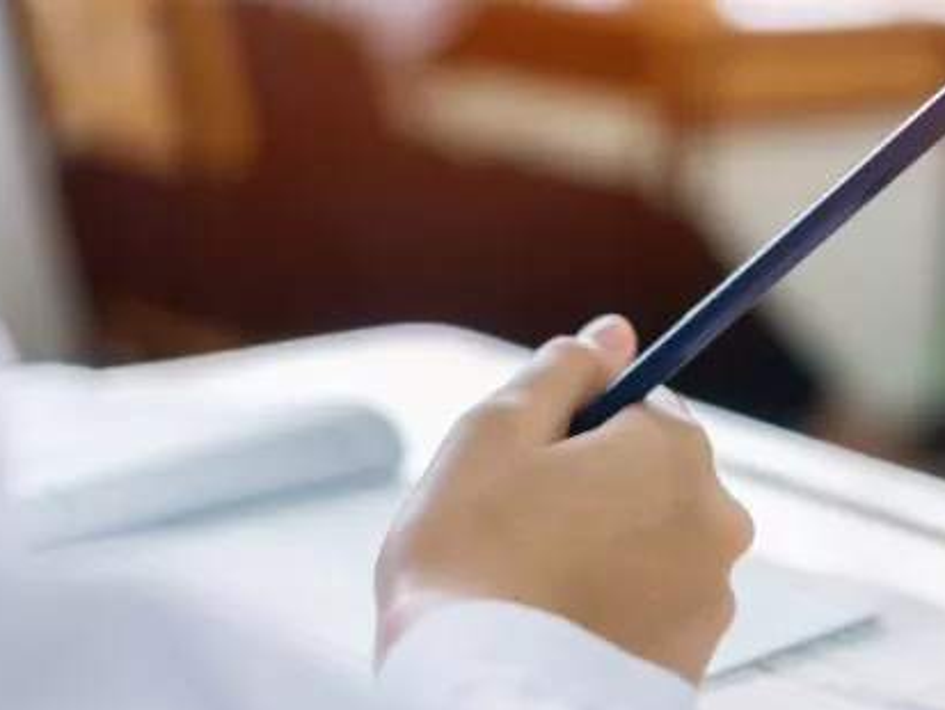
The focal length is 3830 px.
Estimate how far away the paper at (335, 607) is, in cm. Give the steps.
Edge pixels: (70, 565), (810, 576)
True size ≈ 19.1 cm
Apparent size = √((810 - 70)² + (576 - 565)²) = 740 px
Depth = focal length × true size / apparent size = 3830 × 19.1 / 740 = 98.9 cm
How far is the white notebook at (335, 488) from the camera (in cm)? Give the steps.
Edge pixels: (9, 372), (786, 648)
True size ≈ 22.3 cm
Apparent size = √((786 - 9)² + (648 - 372)²) = 825 px
Depth = focal length × true size / apparent size = 3830 × 22.3 / 825 = 103.5 cm
